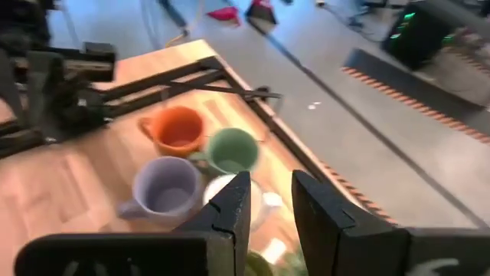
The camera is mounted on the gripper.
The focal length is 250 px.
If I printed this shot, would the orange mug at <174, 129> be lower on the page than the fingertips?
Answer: no
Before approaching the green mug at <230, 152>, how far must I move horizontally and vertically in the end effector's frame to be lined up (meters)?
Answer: 0.045 left; 0.128 down
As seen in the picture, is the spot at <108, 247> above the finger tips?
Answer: no
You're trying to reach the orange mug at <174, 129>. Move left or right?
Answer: left
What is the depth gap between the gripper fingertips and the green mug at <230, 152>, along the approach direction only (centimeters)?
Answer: 31.6
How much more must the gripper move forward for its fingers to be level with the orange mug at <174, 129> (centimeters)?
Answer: 33.3
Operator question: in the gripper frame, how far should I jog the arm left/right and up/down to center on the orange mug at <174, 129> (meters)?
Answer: 0.149 left; 0.088 down
